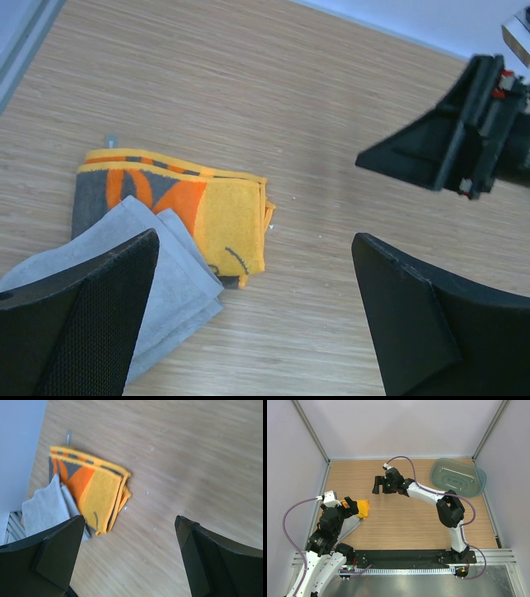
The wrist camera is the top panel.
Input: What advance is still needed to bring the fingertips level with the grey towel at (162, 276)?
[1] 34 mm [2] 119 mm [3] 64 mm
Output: [3] 64 mm
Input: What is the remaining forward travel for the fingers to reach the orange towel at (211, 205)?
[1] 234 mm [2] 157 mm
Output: [2] 157 mm
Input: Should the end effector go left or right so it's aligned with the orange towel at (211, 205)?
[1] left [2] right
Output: [1] left
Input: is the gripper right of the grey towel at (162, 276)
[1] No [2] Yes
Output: [2] Yes
